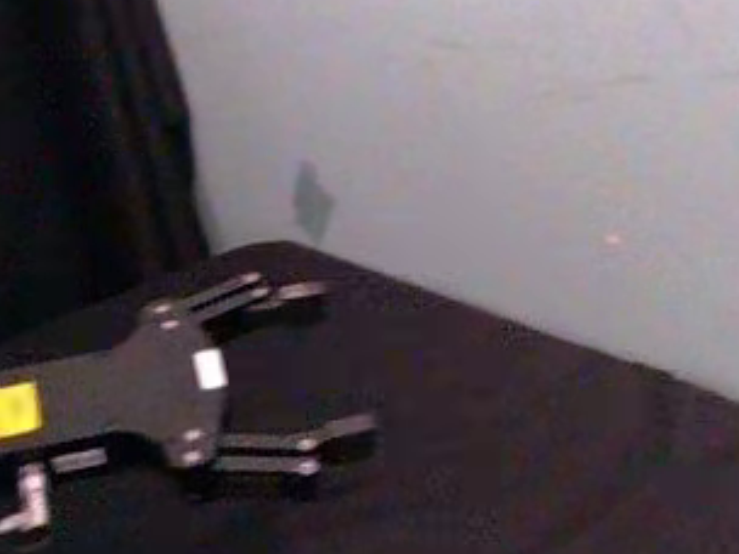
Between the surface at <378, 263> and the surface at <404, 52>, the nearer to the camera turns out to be the surface at <404, 52>.
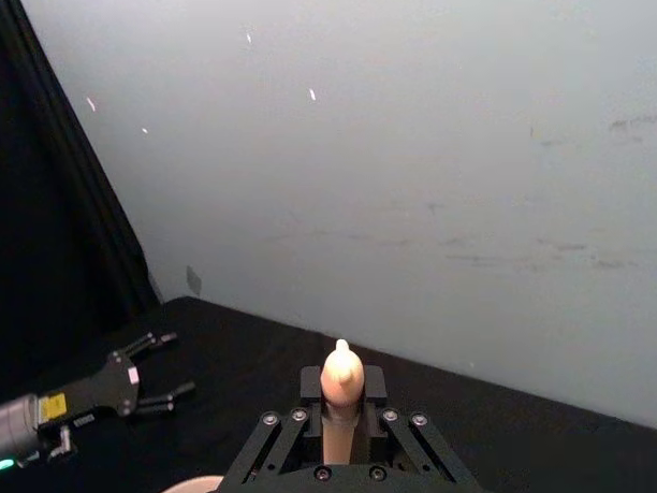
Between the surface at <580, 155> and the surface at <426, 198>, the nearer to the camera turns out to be the surface at <580, 155>.
